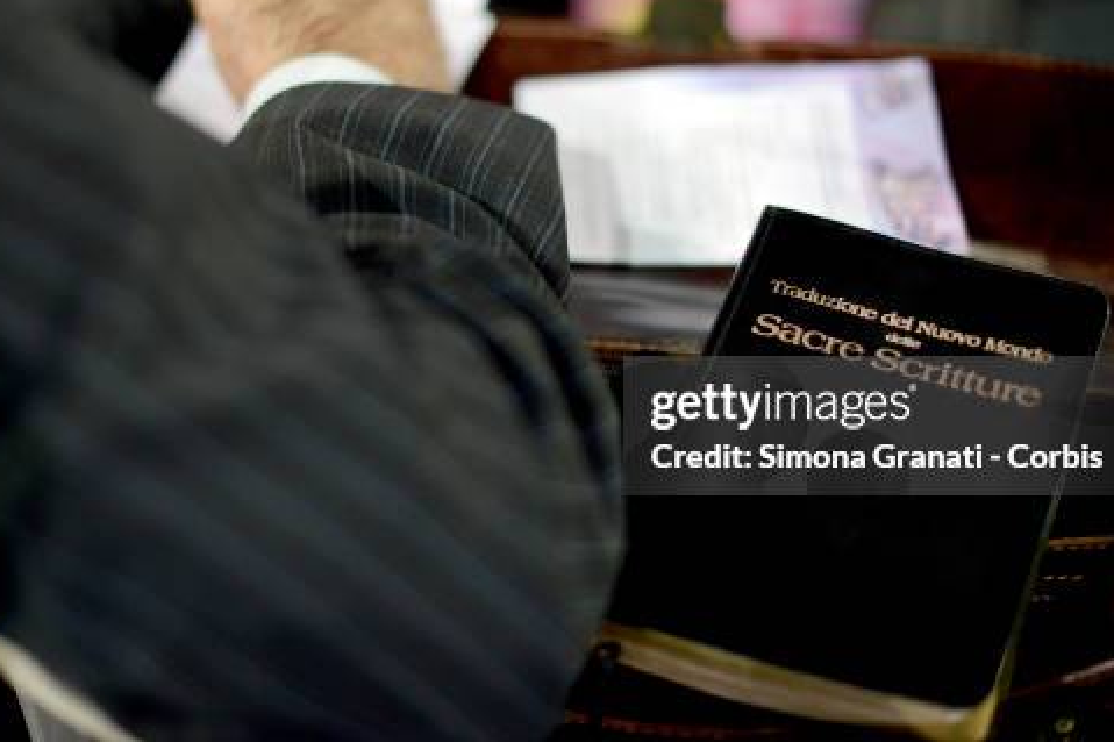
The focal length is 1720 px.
farther from lens, the surface at (387,124) or the white paper at (743,157) ... The white paper at (743,157)
the surface at (775,275) depth ... 25 inches
depth at the surface at (256,540) ... 20 inches
Distance (the surface at (87,17), the white paper at (743,157)) ... 13 inches
direct distance the surface at (256,540)–the surface at (387,124) ... 8 inches
